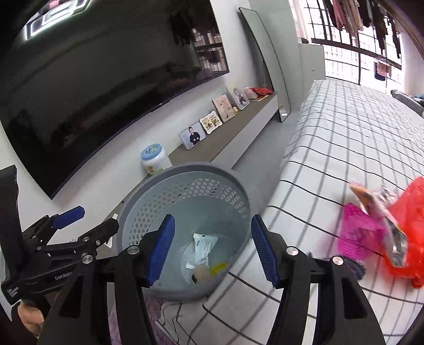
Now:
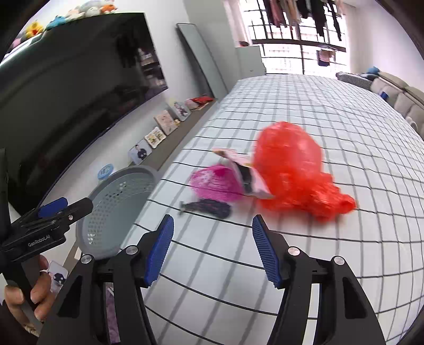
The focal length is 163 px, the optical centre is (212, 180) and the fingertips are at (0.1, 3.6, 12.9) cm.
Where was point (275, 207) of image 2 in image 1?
[403, 276]
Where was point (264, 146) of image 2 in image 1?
[411, 204]
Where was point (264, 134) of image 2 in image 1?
[412, 187]
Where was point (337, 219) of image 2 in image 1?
out of view
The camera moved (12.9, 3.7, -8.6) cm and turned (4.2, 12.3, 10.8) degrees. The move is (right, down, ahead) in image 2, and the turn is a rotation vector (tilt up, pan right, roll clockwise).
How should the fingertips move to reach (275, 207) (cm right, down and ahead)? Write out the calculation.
Match in image 1: (403, 276)
Lens distortion: too large to triangulate
Depth ≈ 17.0 cm
Right of the camera ≈ 7.0 cm
Down from the camera ≈ 3.0 cm
From the fingertips = (right, down, depth) − fingertips = (7.0, 3.0, 17.0) − (0.1, 3.6, 12.9) = (6.9, -0.6, 4.1) cm
Between the fingers? no
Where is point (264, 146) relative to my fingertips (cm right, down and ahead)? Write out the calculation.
Match in image 1: (411, 204)
Lens distortion: too large to triangulate
Depth ≈ 18.1 cm
Right of the camera ≈ 6.1 cm
Down from the camera ≈ -3.9 cm
From the fingertips = (right, down, depth) − fingertips = (6.1, -3.9, 18.1) − (0.1, 3.6, 12.9) = (6.0, -7.5, 5.2) cm
Between the fingers? no
